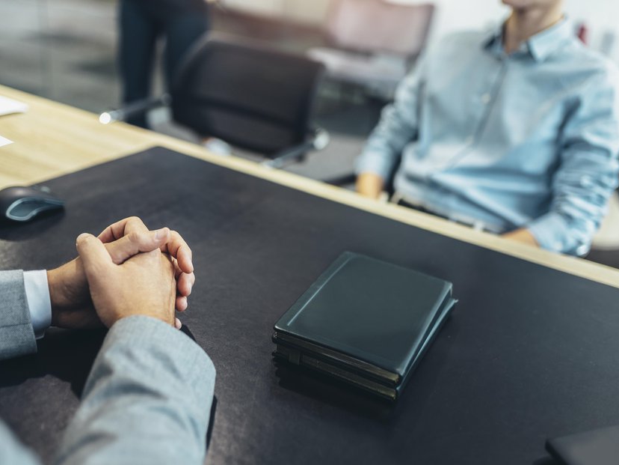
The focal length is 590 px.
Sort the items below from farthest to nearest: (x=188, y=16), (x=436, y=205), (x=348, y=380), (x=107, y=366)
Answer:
(x=188, y=16) → (x=436, y=205) → (x=348, y=380) → (x=107, y=366)

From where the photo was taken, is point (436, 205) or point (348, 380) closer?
point (348, 380)

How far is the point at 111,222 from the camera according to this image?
39.8 inches

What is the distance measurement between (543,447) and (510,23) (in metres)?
1.28

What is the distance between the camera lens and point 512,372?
2.47ft

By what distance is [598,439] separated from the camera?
0.62 meters

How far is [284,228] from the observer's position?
1.07m

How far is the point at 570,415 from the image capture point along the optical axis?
69 cm

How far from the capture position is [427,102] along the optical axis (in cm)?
169

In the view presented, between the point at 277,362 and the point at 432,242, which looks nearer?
the point at 277,362

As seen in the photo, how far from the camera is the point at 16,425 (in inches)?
23.7

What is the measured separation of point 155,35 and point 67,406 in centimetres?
295

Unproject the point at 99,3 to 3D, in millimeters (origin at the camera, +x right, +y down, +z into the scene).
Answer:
(-1433, -1564, 4048)

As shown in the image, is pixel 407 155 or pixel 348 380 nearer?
pixel 348 380

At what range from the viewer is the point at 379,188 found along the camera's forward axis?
1693 mm

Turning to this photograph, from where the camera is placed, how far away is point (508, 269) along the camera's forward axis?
1022mm

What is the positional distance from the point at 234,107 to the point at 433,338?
1.40m

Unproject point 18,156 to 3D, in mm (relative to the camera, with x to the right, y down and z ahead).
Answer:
(-606, -157, 1238)

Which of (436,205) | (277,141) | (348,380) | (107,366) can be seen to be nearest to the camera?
(107,366)

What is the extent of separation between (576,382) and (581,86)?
94cm

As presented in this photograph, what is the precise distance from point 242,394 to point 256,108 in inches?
56.0

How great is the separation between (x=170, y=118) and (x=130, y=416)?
5.86 ft

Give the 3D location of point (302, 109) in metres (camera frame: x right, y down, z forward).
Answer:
(-0.02, -0.39, 1.86)
